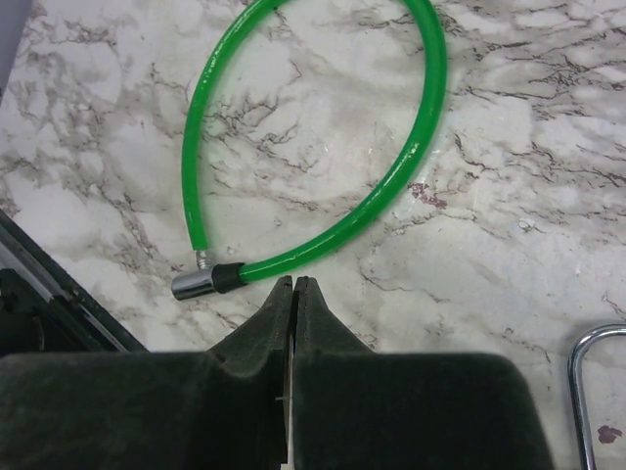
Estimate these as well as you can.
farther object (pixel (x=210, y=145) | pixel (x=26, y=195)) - Pixel (x=26, y=195).
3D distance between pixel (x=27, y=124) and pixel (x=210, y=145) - 28.4 centimetres.
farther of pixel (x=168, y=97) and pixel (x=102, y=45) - Pixel (x=102, y=45).
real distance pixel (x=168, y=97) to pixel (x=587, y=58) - 30.0 centimetres.
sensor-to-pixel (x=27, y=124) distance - 43.3 centimetres.
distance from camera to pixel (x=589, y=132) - 19.0 centimetres.
